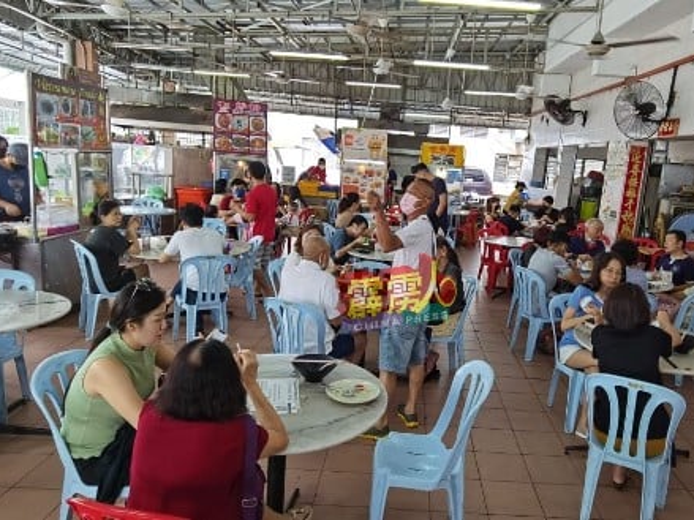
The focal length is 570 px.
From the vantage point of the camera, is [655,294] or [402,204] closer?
[402,204]

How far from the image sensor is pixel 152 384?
2283 millimetres

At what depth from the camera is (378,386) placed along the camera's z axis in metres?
2.42

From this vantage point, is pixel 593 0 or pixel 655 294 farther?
pixel 593 0

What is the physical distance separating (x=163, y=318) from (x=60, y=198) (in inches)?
181

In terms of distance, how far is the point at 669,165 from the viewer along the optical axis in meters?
8.47

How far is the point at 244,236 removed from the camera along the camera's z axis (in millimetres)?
7631

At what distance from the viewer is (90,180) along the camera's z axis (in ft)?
20.9

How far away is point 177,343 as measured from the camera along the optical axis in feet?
17.1

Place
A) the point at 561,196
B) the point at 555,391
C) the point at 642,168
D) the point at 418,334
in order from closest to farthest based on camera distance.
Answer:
1. the point at 418,334
2. the point at 555,391
3. the point at 642,168
4. the point at 561,196

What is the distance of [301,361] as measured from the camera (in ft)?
8.20

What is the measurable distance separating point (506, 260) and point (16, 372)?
5539 mm

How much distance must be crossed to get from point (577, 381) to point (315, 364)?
200 centimetres

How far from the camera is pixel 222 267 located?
4976 millimetres

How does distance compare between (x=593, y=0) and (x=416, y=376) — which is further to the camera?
(x=593, y=0)

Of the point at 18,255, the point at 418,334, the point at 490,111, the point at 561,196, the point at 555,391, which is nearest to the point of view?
the point at 418,334

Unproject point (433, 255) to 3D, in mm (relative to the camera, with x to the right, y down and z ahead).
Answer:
(574, -31, 3711)

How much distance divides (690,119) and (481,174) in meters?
13.9

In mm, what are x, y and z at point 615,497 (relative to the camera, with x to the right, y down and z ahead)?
(1442, 1274, 2948)

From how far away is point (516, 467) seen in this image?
322cm

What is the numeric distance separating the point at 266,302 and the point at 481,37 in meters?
10.8

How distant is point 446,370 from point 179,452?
339 centimetres

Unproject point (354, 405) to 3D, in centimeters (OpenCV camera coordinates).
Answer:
(3, 57, 225)
